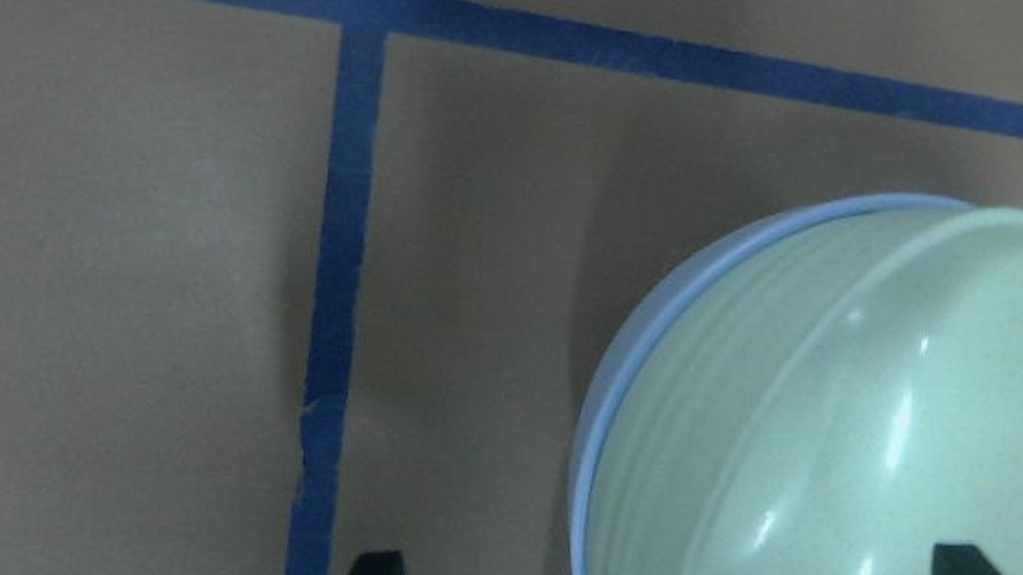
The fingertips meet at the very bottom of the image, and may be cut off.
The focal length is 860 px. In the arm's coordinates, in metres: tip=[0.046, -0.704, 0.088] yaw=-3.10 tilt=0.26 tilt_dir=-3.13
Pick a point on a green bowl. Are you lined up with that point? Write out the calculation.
Green bowl: at (879, 391)
Where the gripper would land: (661, 567)
Offset right in the picture ~ 0.080 m
Offset up in the picture ~ 0.013 m
Picture right, in the arm's axes = (cos(yaw), sin(yaw)) = (cos(-3.10), sin(-3.10)) = (-0.999, -0.042)
Picture up, in the arm's axes = (-sin(yaw), cos(yaw)) = (0.042, -0.999)
Move = offset right * picture right + offset up * picture up = 0.080 * (-0.999, -0.042) + 0.013 * (0.042, -0.999) = (-0.079, -0.016) m
New position = tip + move = (0.046, -0.704) + (-0.079, -0.016) = (-0.033, -0.720) m
Distance to move = sqrt((-0.079)**2 + (-0.016)**2) = 0.081 m
Lined up (within 0.02 m)? 0.081 >= 0.02, so no
